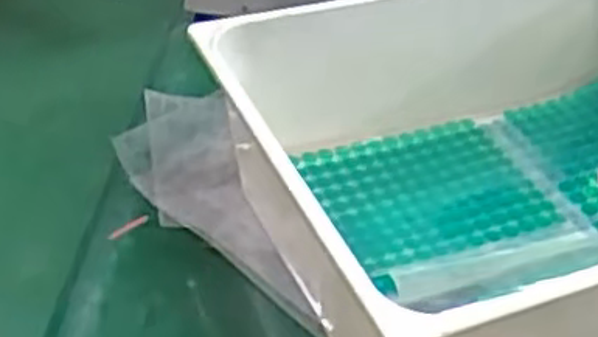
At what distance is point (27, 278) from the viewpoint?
1.637 meters

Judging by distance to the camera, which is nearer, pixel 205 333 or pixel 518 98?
pixel 205 333

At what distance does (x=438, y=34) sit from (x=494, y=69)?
2.32 inches

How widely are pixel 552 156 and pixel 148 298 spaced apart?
302mm

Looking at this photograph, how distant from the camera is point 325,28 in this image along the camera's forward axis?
636mm

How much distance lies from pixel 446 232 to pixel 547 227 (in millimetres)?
67

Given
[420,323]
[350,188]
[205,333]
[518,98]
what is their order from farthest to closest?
[518,98] → [350,188] → [205,333] → [420,323]

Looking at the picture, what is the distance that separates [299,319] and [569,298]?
189 mm

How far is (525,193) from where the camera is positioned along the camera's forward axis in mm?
639

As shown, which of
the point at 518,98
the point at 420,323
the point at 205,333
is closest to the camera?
the point at 420,323

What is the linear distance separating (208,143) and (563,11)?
284 millimetres

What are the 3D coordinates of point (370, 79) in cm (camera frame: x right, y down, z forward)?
(5.1, -6.3, 67.9)

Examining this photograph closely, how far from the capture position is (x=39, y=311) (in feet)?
5.267

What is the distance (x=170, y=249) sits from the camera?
0.609m

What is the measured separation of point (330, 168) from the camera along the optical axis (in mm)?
644

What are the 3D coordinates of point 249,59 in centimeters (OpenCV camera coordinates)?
(-3.3, -7.2, 63.6)

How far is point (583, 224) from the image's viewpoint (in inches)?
24.47

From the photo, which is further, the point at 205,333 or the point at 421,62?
the point at 421,62

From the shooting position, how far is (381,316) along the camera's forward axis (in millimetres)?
410

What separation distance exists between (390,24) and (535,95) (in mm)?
144

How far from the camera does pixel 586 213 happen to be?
0.624 metres

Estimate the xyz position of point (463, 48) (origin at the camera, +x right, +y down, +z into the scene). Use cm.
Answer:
(12.1, -8.8, 69.6)

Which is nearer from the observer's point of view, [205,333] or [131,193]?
[205,333]
